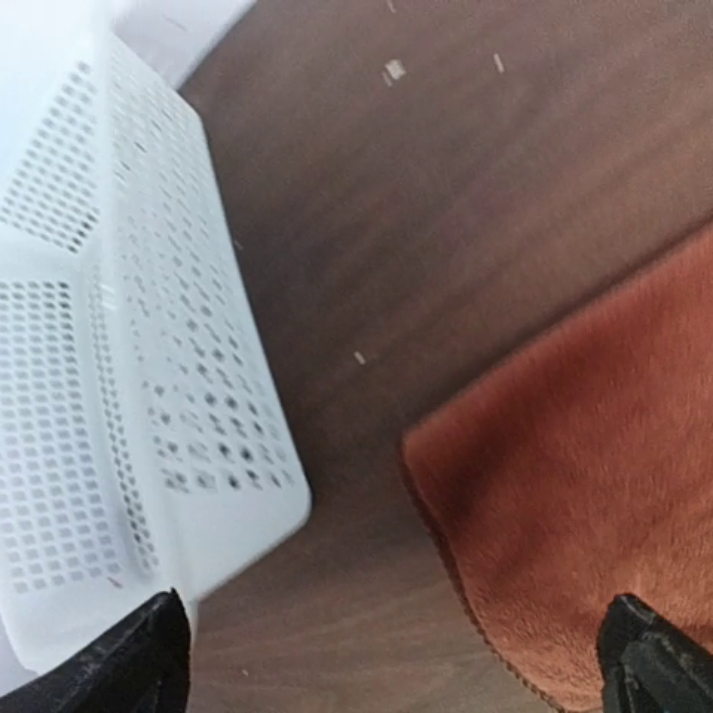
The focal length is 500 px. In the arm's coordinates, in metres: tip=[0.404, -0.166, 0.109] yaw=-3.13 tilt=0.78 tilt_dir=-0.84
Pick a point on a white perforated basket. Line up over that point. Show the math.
White perforated basket: at (135, 467)
Where the gripper would land: (528, 548)
Error right in the picture ≈ -0.081 m
Error up in the picture ≈ 0.030 m
Picture right, in the arm's axes = (cos(yaw), sin(yaw)) = (cos(-3.13), sin(-3.13)) = (-1.000, -0.012)
Picture up, in the arm's axes = (-sin(yaw), cos(yaw)) = (0.012, -1.000)
Move = error right * picture right + error up * picture up = -0.081 * (-1.000, -0.012) + 0.030 * (0.012, -1.000) = (0.081, -0.029) m
New position = tip + move = (0.404, -0.166) + (0.081, -0.029) = (0.485, -0.195) m
Length of the move = sqrt(0.081^2 + (-0.029)^2) = 0.086 m
Lined up to begin with (within 0.02 m)? 0.086 >= 0.02, so no
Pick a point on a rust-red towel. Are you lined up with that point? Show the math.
Rust-red towel: at (658, 452)
Where the gripper would land: (528, 548)
Error right in the picture ≈ 0.046 m
Error up in the picture ≈ 0.033 m
Picture right, in the arm's axes = (cos(yaw), sin(yaw)) = (cos(-3.13), sin(-3.13)) = (-1.000, -0.012)
Picture up, in the arm's axes = (-sin(yaw), cos(yaw)) = (0.012, -1.000)
Move = error right * picture right + error up * picture up = 0.046 * (-1.000, -0.012) + 0.033 * (0.012, -1.000) = (-0.046, -0.034) m
New position = tip + move = (0.404, -0.166) + (-0.046, -0.034) = (0.358, -0.200) m
Length of the move = sqrt((-0.046)^2 + (-0.034)^2) = 0.057 m
Lined up (within 0.02 m)? 0.057 >= 0.02, so no
